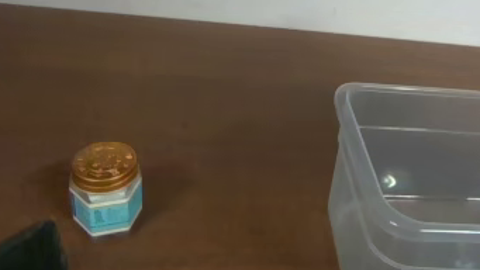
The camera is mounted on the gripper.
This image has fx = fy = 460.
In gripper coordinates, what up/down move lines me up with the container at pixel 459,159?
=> 0.136 m down
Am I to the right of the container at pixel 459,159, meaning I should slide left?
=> Nope
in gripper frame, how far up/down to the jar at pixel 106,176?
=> 0.101 m down
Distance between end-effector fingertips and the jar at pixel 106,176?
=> ~0.213 m
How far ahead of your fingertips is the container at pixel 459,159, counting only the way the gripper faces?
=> ~0.217 m
